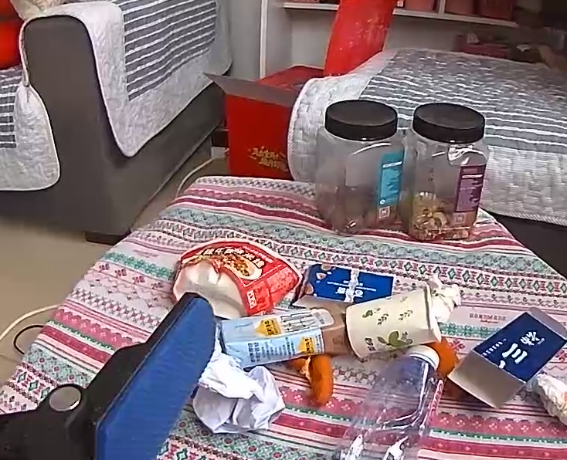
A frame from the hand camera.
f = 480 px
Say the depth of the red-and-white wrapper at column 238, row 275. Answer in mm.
It's about 486 millimetres away.
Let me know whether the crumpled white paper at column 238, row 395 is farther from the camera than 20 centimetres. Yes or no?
Yes.
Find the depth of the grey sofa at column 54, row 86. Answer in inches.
It's about 34.1 inches away.
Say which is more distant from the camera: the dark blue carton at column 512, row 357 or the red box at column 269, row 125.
The red box is deeper.
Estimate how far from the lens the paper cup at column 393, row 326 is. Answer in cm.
I'd estimate 41.5 centimetres.
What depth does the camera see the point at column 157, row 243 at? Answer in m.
I'd estimate 0.632 metres.
